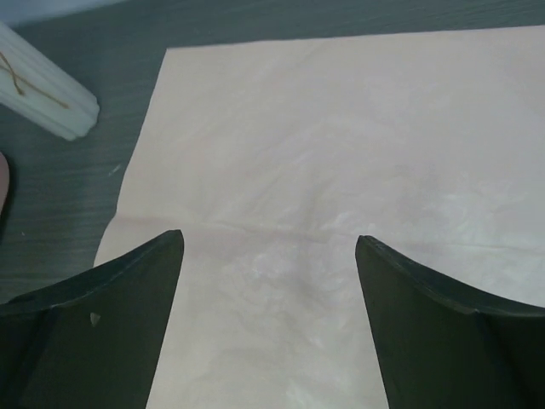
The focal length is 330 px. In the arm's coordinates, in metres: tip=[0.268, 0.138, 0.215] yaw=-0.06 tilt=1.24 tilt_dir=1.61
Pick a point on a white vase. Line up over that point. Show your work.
White vase: at (37, 89)
Where the gripper would land: (327, 289)
Error right in the image ≈ -0.331 m
Error up in the image ≈ 0.237 m
Image right, in the arm's axes = (cos(yaw), sin(yaw)) = (cos(-0.06), sin(-0.06)) = (0.998, -0.060)
Image up, in the arm's axes = (-sin(yaw), cos(yaw)) = (0.060, 0.998)
Move = error right × image right + error up × image up = -0.331 × (0.998, -0.060) + 0.237 × (0.060, 0.998) = (-0.316, 0.256) m
New position = tip + move = (0.268, 0.138) + (-0.316, 0.256) = (-0.048, 0.394) m
Distance to move = √((-0.316)² + 0.256²) = 0.407 m
Lined up before the move (within 0.02 m)? 0.407 ≥ 0.02, so no
